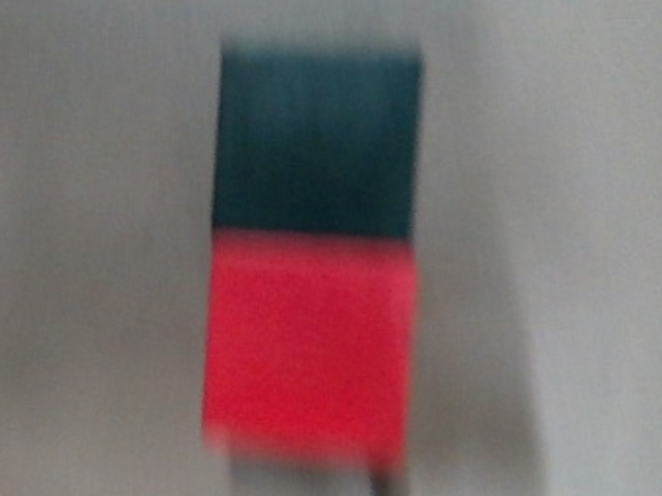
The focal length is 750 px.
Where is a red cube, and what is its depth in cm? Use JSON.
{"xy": [306, 349], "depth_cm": 12.7}
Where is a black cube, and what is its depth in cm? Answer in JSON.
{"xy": [318, 144], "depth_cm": 12.7}
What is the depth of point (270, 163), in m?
0.13
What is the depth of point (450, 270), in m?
0.16
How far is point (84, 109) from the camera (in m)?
0.17
